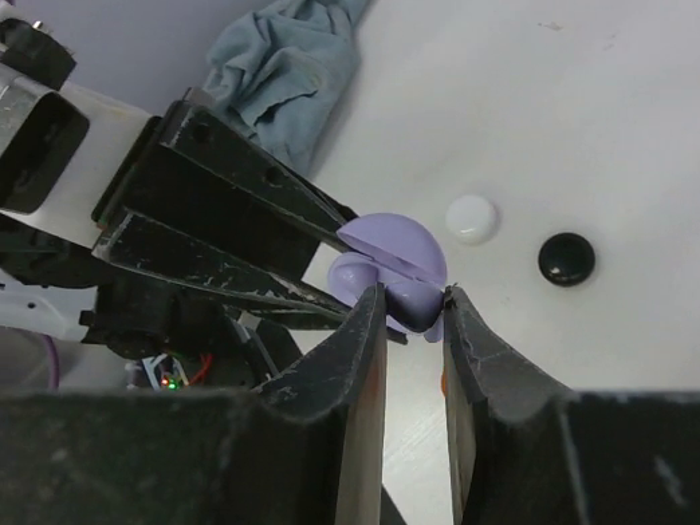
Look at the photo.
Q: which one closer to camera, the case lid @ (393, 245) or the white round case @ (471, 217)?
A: The closer one is the case lid.
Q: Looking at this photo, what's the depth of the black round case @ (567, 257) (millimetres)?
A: Close to 451 millimetres.
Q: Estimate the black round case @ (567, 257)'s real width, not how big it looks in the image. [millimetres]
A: Something like 47 millimetres.
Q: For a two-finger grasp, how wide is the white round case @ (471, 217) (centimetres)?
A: I'd put it at 5.2 centimetres.
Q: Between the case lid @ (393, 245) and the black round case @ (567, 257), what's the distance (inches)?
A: 11.6 inches or so.
